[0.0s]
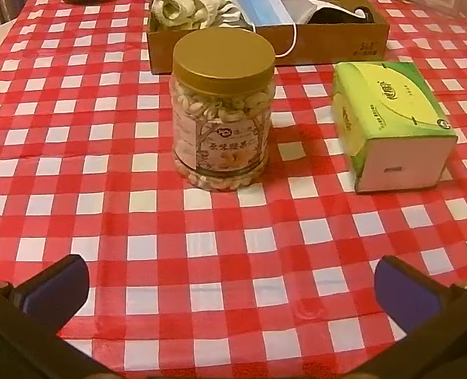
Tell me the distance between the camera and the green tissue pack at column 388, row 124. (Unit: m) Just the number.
0.383
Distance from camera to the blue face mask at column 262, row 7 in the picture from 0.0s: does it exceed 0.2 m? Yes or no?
Yes.
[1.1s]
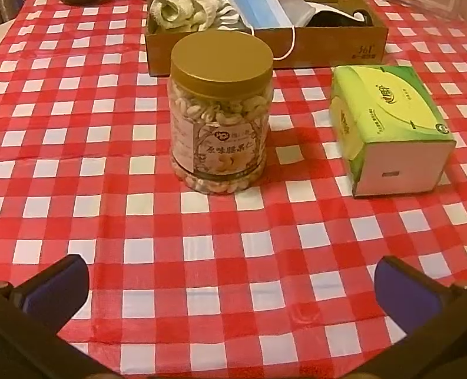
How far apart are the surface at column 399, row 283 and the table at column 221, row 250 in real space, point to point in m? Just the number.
0.282
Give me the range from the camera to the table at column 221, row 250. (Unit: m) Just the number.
0.396
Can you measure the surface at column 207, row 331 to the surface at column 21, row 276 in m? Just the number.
0.176
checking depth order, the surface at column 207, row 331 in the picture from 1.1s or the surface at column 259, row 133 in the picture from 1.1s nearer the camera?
surface at column 207, row 331 in the picture from 1.1s
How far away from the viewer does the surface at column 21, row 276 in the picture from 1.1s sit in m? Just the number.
0.362
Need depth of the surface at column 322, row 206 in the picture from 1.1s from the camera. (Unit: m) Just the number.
0.429
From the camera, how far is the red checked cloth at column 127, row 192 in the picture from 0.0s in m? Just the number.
0.435
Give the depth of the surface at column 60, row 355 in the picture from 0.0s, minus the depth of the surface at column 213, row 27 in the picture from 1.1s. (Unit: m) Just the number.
-0.512
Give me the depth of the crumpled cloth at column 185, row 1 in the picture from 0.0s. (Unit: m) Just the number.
0.580
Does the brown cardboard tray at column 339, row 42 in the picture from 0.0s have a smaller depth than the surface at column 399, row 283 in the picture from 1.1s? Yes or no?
No.
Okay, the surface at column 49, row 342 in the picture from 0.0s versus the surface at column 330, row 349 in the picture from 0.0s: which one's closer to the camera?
surface at column 49, row 342 in the picture from 0.0s
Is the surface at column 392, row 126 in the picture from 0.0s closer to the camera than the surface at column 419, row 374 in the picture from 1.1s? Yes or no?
No.
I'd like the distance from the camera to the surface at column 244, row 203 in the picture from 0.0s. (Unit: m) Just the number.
0.432
